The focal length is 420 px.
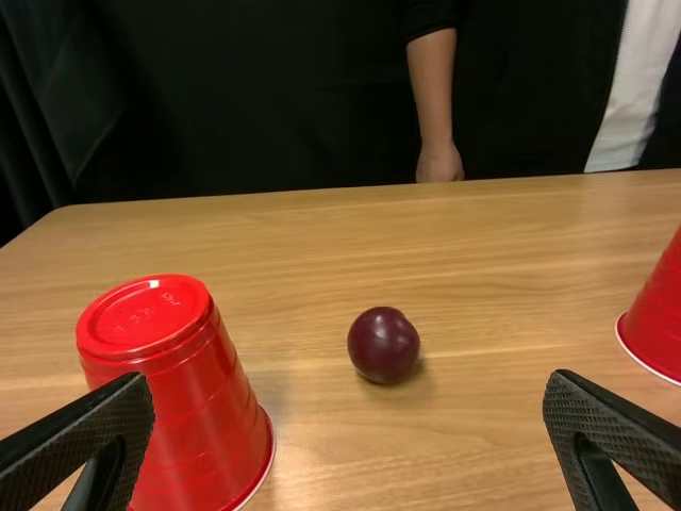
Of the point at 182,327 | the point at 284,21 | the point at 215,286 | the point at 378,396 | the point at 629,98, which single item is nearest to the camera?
the point at 182,327

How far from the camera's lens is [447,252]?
1.468 feet

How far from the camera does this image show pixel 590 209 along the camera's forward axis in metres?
0.526

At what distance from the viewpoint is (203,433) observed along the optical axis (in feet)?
0.666

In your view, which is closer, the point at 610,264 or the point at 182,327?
the point at 182,327

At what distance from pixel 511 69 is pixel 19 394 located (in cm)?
66.1

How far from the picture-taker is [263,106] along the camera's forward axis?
608 millimetres

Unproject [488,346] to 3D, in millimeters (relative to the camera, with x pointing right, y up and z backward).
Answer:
(113, -73, -324)

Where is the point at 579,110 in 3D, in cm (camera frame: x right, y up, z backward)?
(35.1, 21.4, -61.6)

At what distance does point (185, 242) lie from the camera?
0.495 meters

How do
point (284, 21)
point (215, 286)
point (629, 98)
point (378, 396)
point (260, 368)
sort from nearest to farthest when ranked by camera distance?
1. point (378, 396)
2. point (260, 368)
3. point (215, 286)
4. point (284, 21)
5. point (629, 98)

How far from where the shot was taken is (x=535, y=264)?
16.60 inches

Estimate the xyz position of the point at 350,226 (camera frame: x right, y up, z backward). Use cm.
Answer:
(0.8, 3.3, -51.0)

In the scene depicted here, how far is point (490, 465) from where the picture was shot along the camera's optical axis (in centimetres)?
24.0

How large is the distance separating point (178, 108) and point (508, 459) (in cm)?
59.4

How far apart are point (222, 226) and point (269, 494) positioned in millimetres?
359

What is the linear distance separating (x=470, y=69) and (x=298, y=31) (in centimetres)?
24.7

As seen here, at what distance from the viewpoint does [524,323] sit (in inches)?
13.60

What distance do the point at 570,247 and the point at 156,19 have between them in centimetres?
59.2

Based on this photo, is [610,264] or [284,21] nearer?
[610,264]

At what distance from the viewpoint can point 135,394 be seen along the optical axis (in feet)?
0.247

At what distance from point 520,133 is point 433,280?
353 mm

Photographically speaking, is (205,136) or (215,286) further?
(205,136)
